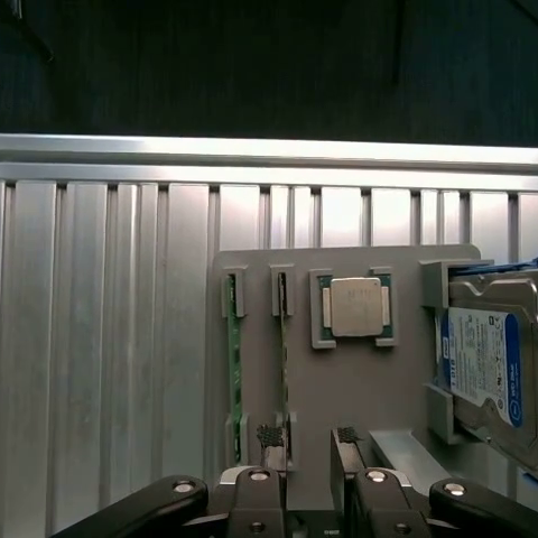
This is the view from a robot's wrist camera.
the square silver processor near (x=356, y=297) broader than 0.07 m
nope

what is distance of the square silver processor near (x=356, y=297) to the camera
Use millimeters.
Close to 324 mm.

